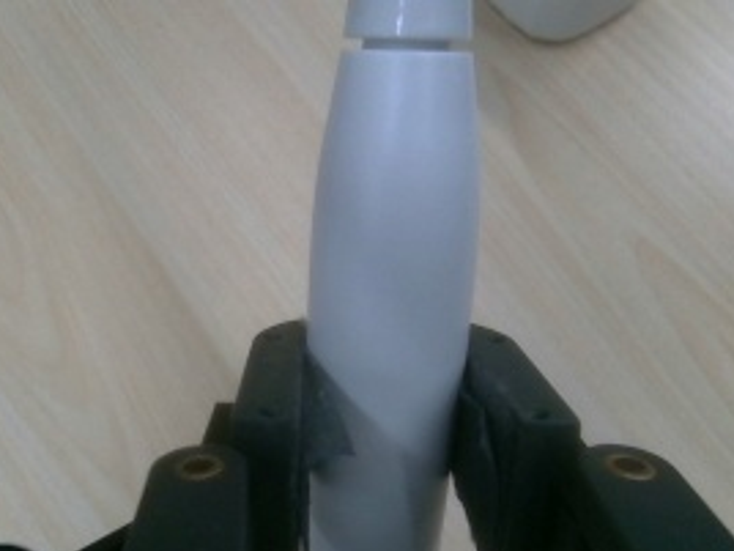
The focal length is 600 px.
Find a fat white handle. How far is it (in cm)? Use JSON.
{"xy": [387, 341], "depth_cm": 8.3}
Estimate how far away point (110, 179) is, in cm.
21.9
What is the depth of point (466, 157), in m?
0.08
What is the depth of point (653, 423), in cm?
20.0
